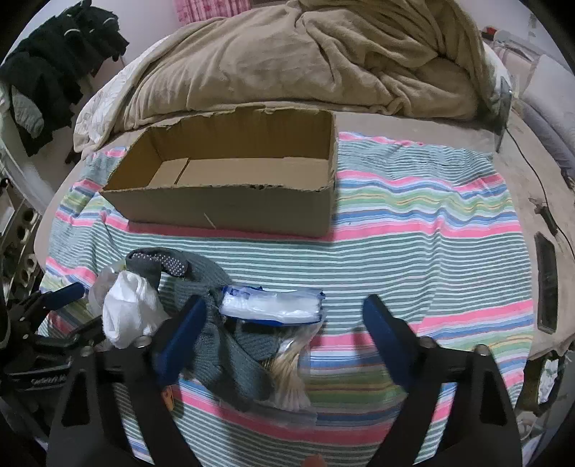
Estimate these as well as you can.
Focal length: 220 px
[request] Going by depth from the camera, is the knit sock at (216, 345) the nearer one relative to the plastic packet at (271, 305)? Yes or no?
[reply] no
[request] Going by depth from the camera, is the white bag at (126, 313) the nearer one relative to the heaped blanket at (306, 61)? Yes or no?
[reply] yes
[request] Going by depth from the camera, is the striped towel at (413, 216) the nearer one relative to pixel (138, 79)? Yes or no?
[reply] yes
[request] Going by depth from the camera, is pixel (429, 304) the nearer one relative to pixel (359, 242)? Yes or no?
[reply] yes
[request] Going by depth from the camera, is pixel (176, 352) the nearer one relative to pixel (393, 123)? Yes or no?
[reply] yes
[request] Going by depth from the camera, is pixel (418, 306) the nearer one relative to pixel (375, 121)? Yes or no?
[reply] yes
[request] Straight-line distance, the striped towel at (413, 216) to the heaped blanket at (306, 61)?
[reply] 13.7 inches
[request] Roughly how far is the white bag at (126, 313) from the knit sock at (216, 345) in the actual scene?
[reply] 2.7 inches
